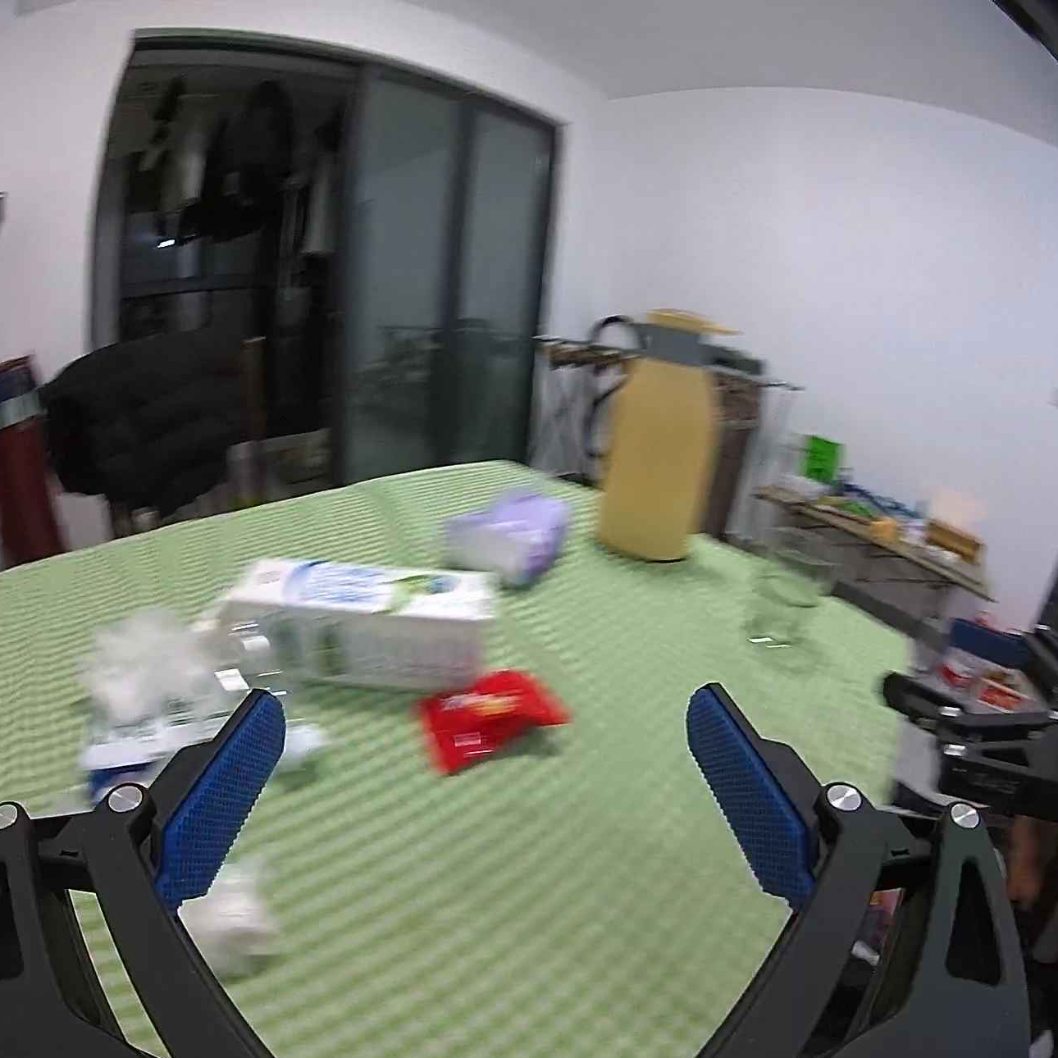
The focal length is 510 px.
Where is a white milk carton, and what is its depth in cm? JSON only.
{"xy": [359, 628], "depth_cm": 34.9}
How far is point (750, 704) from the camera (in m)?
0.38
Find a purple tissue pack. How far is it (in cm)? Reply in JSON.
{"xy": [511, 534], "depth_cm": 51.1}
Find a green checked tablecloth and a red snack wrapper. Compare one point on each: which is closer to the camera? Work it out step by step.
Green checked tablecloth: at (490, 886), depth ≈ 23.6 cm
Red snack wrapper: at (490, 718), depth ≈ 33.1 cm
Comparison: 23.6 < 33.1
Closer to the camera: green checked tablecloth
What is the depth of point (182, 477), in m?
0.92
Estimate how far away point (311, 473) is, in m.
2.98
